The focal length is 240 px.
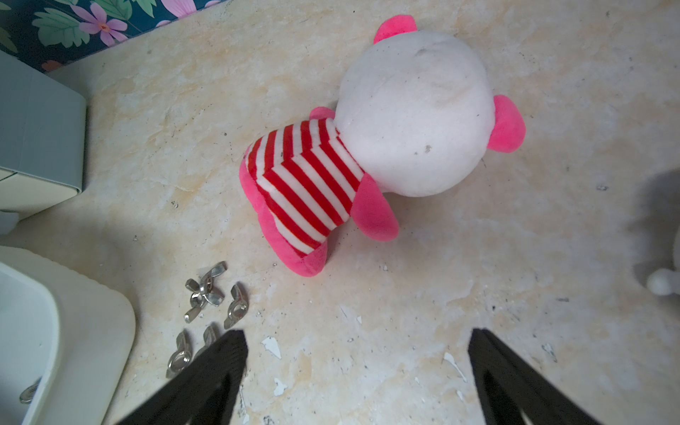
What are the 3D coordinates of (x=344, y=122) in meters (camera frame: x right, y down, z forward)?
(-0.002, -0.053, 0.157)

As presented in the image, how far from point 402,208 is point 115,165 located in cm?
34.3

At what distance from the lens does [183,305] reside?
0.742 feet

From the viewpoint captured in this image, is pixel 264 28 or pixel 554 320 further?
pixel 264 28

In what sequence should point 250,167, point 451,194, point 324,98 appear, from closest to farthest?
point 250,167 < point 451,194 < point 324,98

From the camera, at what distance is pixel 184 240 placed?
0.243 meters

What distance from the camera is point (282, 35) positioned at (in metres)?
0.283

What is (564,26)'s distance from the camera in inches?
8.63

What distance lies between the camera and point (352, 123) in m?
0.153

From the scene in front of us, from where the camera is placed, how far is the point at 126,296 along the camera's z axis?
0.793ft

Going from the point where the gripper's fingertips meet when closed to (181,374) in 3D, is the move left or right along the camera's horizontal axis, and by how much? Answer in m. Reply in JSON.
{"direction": "left", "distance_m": 0.054}

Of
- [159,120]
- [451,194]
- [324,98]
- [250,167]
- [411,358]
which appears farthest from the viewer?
[159,120]

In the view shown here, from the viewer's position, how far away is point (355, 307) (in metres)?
0.193

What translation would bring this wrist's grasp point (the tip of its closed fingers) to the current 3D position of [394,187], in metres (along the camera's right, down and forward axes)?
(0.032, -0.064, 0.067)

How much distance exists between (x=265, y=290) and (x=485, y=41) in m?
0.301

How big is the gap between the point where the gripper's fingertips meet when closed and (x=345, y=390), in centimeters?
11.6

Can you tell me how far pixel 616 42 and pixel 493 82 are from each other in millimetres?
106

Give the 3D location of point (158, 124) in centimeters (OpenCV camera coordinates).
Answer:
(-23.1, -9.6, 29.1)

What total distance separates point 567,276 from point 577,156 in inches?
3.53

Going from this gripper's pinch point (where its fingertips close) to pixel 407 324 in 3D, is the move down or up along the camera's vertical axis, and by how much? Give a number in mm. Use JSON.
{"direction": "down", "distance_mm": 33}

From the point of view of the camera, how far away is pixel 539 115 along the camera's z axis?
0.203 m

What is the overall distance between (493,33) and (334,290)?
0.888 feet

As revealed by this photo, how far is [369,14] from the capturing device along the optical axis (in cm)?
26.6

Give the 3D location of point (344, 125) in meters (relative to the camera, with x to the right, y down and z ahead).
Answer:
(-0.002, -0.050, 0.156)

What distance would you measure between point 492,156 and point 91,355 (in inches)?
14.50

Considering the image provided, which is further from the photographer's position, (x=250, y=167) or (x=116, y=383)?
(x=116, y=383)

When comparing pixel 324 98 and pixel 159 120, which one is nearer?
pixel 324 98
